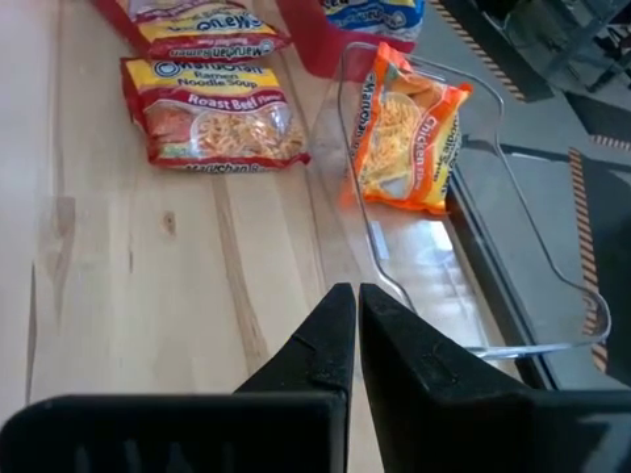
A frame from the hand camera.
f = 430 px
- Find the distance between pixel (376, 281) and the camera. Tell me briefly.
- The camera is 36.0 centimeters from pixel (376, 281).
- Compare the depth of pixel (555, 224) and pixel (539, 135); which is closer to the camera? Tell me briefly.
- The closer one is pixel (555, 224).
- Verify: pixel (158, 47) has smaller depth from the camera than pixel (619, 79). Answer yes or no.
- Yes
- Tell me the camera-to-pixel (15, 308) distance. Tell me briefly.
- I'd say 24.7 centimeters.
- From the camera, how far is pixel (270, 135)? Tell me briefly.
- Around 36.6 centimeters.
